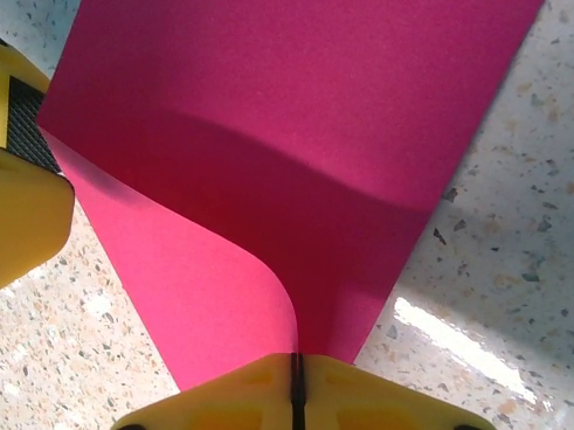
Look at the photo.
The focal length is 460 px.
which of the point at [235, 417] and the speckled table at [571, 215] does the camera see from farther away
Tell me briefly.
the speckled table at [571, 215]

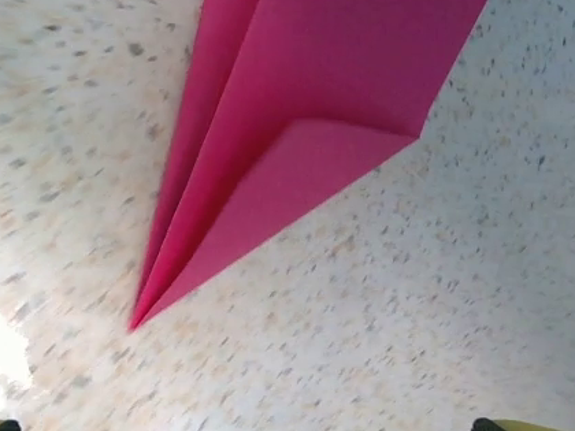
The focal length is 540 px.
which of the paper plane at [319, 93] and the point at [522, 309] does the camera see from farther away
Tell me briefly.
the point at [522, 309]

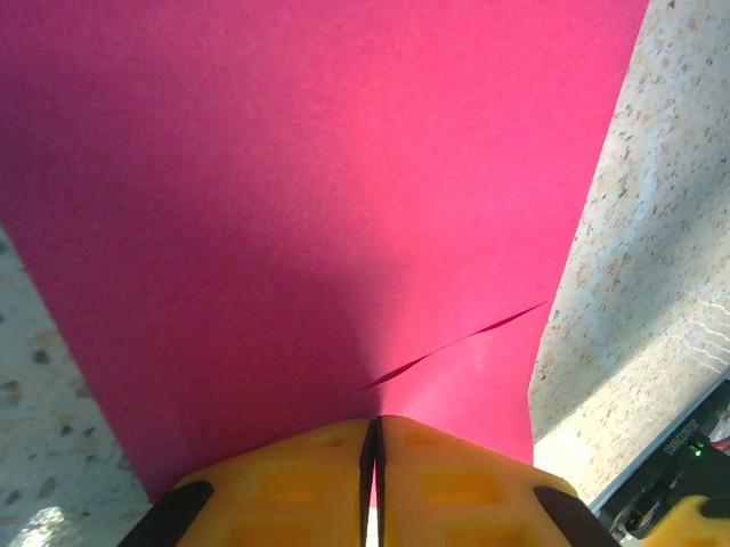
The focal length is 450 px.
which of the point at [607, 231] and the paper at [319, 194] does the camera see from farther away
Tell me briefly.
the point at [607, 231]

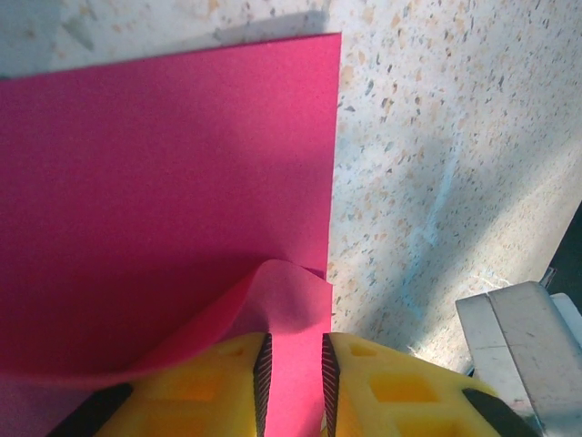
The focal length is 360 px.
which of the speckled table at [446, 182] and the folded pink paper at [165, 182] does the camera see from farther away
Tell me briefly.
the speckled table

